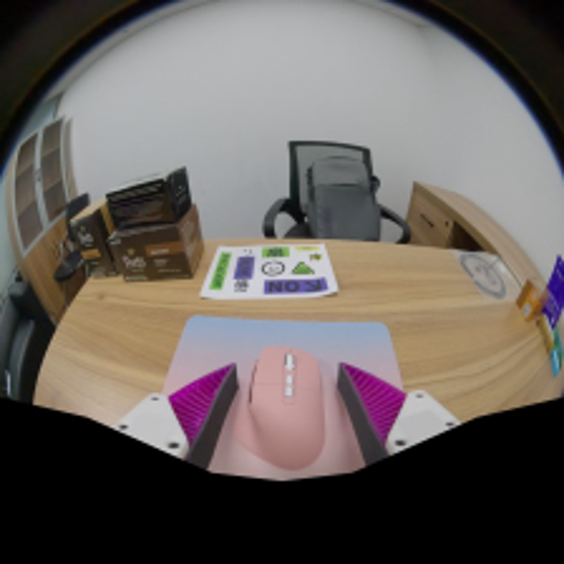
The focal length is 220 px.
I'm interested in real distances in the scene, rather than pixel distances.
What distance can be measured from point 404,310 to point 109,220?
538mm

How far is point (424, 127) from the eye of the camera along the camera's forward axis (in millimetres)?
1079

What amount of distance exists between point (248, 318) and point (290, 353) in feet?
0.30

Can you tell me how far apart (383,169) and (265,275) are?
1.54 m

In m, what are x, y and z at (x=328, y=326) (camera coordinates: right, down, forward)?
(0.059, 0.057, 0.272)

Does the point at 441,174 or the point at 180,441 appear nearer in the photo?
the point at 180,441

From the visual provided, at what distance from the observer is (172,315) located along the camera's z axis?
11.27 inches

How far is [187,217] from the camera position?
322 mm

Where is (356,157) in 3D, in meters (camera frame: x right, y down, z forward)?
(0.396, -0.663, 0.997)

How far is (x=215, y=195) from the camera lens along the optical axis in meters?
1.56

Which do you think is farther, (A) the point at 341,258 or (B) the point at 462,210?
(B) the point at 462,210

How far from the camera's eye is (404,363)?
0.22 meters

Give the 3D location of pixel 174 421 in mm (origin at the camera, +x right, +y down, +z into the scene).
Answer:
(-48, 62, 74)

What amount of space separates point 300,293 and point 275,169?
4.549 feet

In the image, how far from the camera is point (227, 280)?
0.34 meters

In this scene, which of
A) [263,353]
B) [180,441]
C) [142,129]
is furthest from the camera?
[142,129]

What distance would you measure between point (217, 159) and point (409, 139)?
1.45m

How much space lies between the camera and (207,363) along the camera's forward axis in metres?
0.23

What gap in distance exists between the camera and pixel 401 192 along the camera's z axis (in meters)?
1.48

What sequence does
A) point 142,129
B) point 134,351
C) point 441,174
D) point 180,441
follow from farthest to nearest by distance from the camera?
1. point 441,174
2. point 142,129
3. point 134,351
4. point 180,441

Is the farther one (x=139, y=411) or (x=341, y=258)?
(x=341, y=258)

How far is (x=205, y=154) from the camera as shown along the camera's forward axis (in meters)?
1.35

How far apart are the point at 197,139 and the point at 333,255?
1497 millimetres
